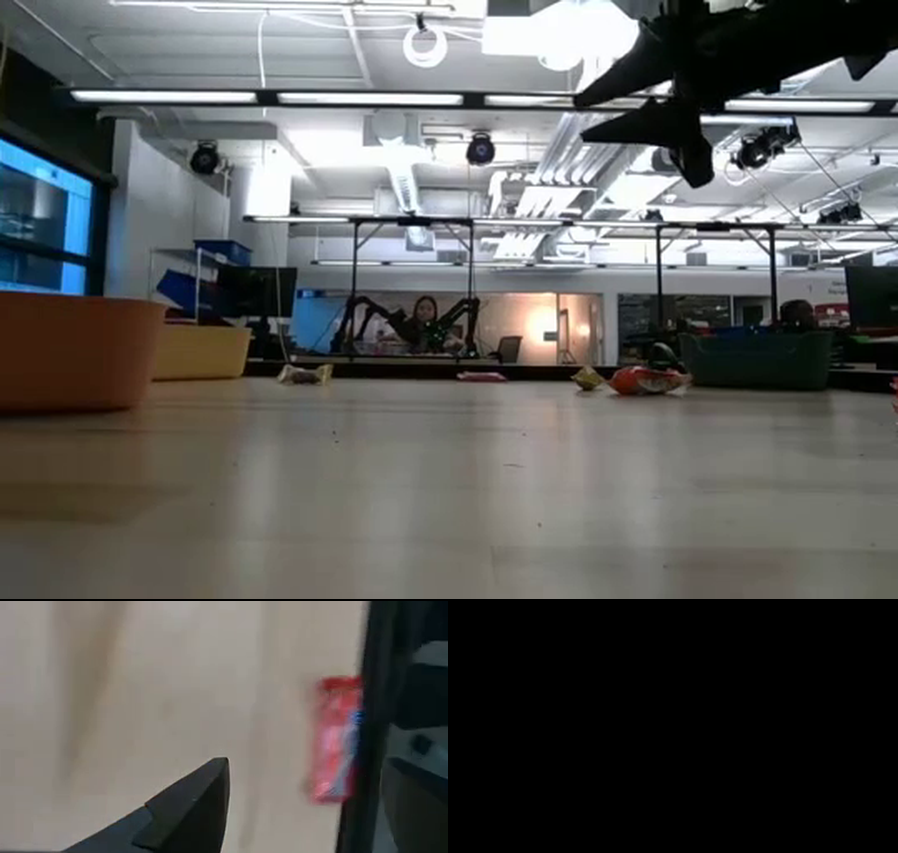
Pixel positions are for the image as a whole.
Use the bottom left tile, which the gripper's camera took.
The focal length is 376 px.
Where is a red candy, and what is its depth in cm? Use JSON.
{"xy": [337, 739], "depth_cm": 18.8}
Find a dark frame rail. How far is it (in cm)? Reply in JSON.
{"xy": [366, 696], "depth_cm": 19.0}
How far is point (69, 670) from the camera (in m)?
0.143
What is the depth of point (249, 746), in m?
0.172
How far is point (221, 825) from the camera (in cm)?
9.4
